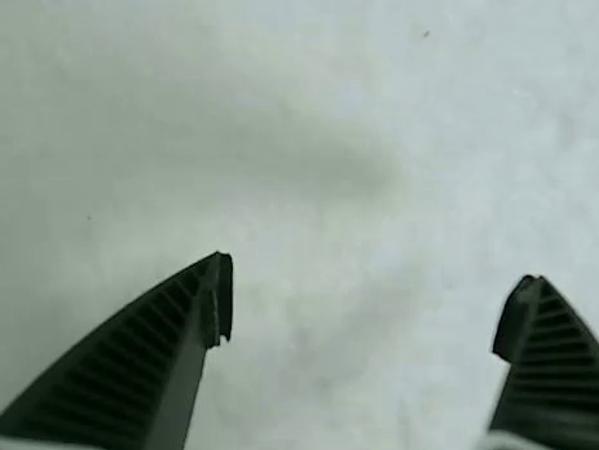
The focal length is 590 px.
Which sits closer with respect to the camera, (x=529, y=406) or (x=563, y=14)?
(x=529, y=406)

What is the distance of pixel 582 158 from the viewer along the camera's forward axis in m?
0.160

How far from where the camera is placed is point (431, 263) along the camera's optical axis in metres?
0.173

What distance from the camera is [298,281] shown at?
0.180m

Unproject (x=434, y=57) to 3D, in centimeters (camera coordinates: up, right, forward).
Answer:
(4.3, 3.5, 15.3)

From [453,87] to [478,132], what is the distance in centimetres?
1.4

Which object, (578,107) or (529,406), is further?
(578,107)

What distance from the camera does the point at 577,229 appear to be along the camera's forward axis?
0.551 ft

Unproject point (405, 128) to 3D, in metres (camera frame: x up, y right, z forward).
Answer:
(0.026, 0.028, 0.160)

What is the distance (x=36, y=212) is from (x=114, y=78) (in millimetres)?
50

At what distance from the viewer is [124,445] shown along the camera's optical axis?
0.081 meters

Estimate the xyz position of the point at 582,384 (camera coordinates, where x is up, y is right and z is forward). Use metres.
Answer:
(-0.024, 0.042, 0.093)

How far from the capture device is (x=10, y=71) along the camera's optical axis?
157 mm

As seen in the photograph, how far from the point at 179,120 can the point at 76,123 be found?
0.098ft

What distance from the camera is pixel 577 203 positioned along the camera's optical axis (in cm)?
16.5

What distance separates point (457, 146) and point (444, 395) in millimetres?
80

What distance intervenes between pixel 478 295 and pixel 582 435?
0.093 m

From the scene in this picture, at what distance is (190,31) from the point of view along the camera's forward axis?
6.00 inches

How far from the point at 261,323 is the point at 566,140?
0.100m

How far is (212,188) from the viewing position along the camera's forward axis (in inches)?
6.68

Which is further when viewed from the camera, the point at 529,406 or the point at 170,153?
the point at 170,153
